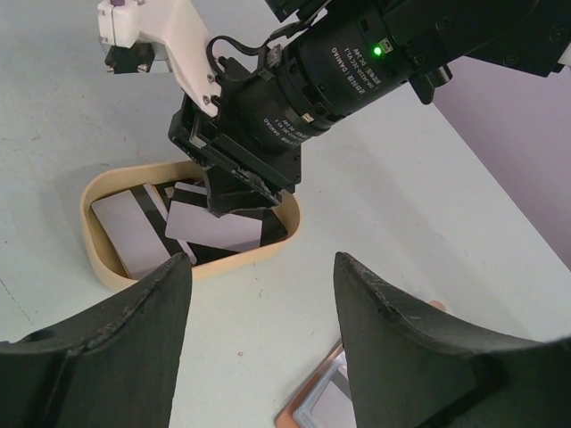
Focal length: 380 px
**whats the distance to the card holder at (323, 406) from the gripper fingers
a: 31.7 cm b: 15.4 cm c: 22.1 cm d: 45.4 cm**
c

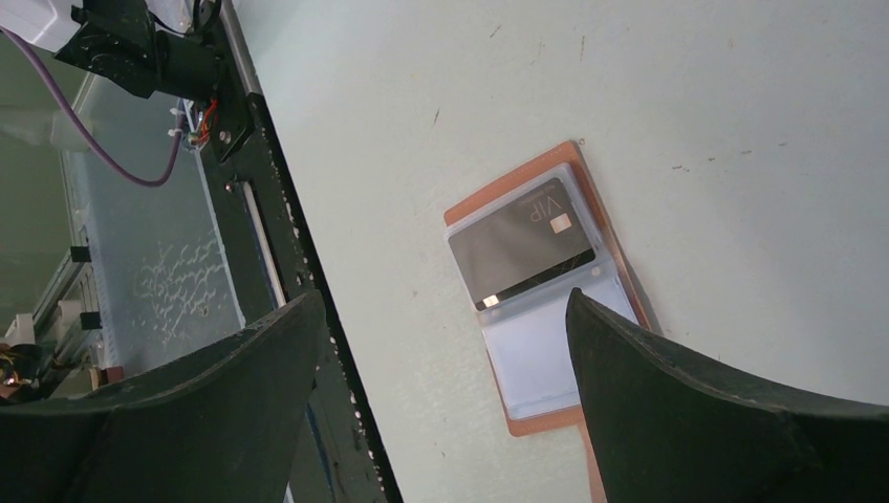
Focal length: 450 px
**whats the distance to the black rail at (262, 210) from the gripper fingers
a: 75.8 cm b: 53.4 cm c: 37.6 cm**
c

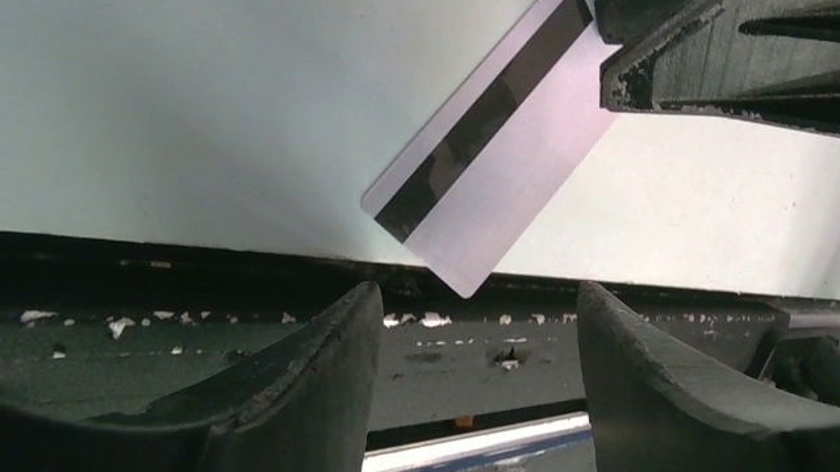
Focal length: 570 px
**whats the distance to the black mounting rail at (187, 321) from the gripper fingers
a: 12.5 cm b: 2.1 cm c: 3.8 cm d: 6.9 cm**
d

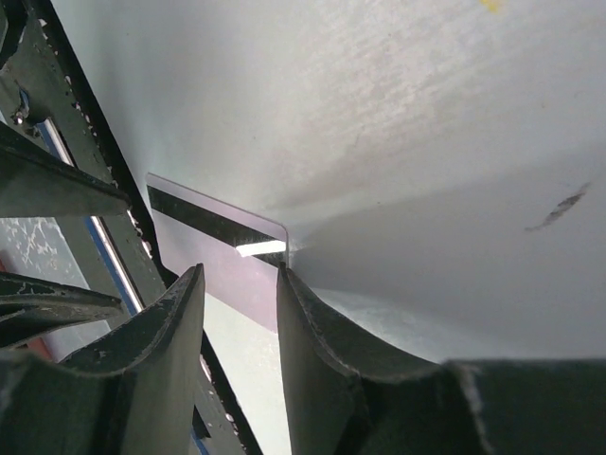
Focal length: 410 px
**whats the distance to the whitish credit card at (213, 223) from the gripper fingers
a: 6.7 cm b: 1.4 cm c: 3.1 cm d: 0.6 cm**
c

